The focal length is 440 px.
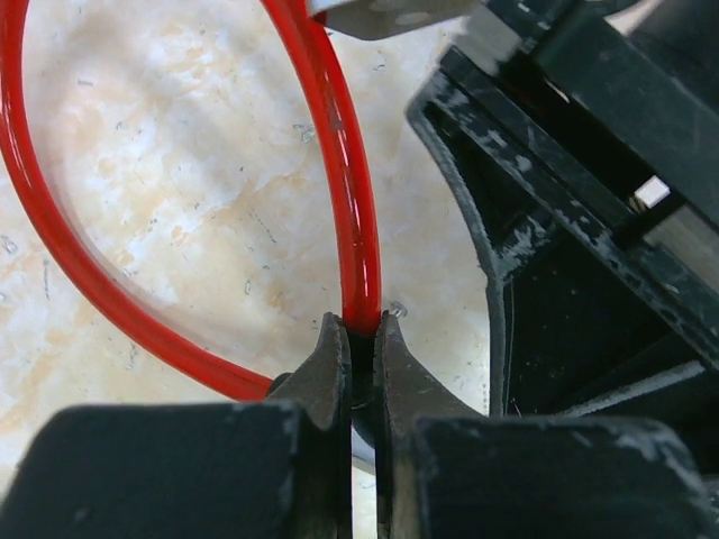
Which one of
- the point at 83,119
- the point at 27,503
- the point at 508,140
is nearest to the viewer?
the point at 27,503

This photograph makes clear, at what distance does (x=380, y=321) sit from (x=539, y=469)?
107 millimetres

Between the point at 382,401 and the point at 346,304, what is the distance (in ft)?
0.178

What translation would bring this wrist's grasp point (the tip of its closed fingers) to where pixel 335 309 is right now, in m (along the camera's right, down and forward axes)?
(-0.016, 0.000, 0.068)

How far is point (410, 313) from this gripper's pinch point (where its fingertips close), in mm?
74

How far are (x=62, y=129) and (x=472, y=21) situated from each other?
233 millimetres

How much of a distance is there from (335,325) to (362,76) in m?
0.166

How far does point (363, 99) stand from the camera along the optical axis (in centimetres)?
24.0

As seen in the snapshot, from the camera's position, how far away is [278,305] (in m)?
0.215

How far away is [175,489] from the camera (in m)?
0.031

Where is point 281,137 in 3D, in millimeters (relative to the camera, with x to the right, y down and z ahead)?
(-44, -70, 231)

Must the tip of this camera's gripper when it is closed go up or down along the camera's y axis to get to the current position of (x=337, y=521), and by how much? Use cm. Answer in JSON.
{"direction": "down", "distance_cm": 2.0}

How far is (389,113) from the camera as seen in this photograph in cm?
23.9

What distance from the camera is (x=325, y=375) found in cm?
9.4

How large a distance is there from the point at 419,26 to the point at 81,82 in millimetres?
192

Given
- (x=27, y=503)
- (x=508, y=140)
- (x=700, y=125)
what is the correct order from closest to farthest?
(x=27, y=503)
(x=700, y=125)
(x=508, y=140)

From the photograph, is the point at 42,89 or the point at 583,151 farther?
the point at 42,89

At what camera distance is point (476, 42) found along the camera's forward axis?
0.069m

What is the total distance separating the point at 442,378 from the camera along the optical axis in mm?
215

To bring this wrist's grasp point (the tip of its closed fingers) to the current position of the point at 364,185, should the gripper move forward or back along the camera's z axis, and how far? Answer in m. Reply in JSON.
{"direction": "back", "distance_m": 0.023}

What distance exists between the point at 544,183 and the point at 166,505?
7.8 cm

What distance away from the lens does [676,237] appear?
0.071m

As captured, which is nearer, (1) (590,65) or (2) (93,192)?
(1) (590,65)

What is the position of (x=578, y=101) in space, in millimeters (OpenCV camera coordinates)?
(34, -27, 69)

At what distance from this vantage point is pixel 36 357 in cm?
20.1

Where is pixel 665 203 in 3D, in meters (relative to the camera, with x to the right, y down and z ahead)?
(0.051, -0.011, 0.074)

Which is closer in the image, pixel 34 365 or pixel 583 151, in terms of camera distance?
pixel 583 151
